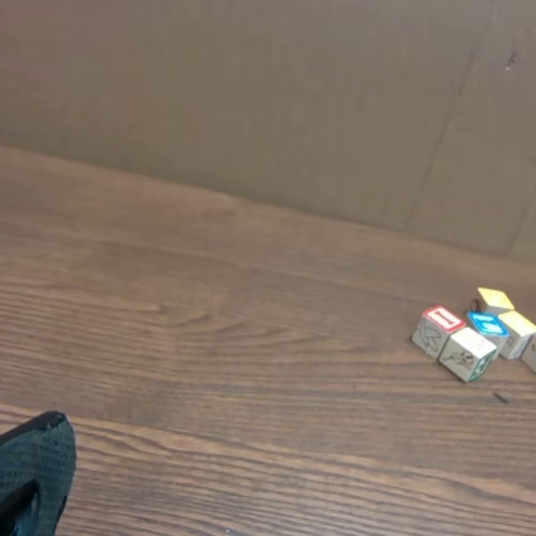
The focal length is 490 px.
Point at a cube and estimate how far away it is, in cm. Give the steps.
Position in the image: (521, 328)
Edges: (518, 313), (518, 356)
Size in the image = 356 - 313 = 43 px
Real size ≈ 4.0 cm
Distance from the camera = focal length × real size / size in the image = 490 × 4.0 / 43 = 45.6 cm
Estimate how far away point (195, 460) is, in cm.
27.7
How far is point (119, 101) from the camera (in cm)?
57.0
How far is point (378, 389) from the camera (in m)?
0.37
